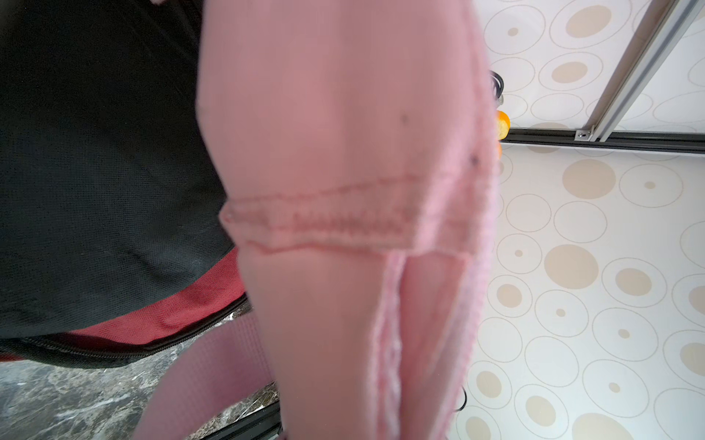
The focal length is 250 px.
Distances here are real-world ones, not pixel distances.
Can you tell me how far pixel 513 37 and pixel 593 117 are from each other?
1.026 feet

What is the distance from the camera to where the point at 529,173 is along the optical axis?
72.6 cm

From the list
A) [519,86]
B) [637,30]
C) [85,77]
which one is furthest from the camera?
[519,86]

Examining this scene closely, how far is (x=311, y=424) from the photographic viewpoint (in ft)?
0.222

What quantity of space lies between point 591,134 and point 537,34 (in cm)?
33.1

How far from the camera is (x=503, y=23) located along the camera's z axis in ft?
1.563

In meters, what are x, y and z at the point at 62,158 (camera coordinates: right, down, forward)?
(-0.150, -0.030, 0.128)

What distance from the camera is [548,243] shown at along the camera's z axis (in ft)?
2.199

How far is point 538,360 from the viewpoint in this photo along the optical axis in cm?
62.6

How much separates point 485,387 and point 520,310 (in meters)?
0.215

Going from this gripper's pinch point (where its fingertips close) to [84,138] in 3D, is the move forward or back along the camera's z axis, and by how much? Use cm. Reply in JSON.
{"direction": "forward", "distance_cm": 3.9}

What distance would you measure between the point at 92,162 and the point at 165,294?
0.319 feet

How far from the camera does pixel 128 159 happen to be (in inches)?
5.86

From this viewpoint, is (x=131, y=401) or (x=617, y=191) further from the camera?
(x=617, y=191)

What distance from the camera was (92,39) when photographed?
13.4 centimetres

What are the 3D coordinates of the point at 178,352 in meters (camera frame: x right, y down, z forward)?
(-0.180, 0.131, 0.258)

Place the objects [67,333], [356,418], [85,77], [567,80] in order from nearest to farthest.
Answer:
[356,418] → [85,77] → [67,333] → [567,80]

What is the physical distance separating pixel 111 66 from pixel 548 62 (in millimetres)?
709

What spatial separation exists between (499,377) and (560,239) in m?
0.383

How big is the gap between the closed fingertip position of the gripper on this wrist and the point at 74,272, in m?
0.157

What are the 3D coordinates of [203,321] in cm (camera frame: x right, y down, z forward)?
(-14.3, 9.4, 24.0)

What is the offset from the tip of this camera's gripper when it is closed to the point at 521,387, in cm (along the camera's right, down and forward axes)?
(44.0, 35.4, 53.5)

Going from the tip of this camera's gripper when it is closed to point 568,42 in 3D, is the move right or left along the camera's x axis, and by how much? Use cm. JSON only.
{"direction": "right", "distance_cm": 41.6}

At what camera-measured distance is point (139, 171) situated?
153mm

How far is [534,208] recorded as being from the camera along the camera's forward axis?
70.3 centimetres

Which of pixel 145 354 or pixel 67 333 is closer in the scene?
pixel 67 333

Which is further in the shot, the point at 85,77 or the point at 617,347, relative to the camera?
the point at 617,347
